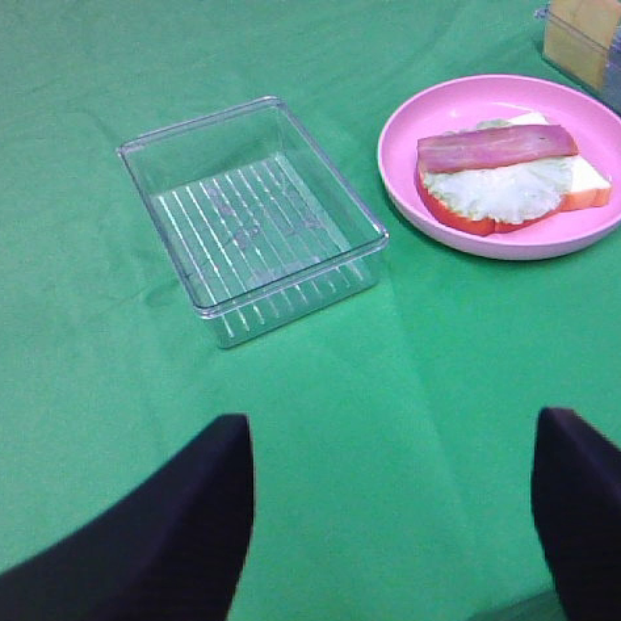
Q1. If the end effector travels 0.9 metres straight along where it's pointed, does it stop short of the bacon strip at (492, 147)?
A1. no

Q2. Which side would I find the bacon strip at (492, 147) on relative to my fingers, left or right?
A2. right

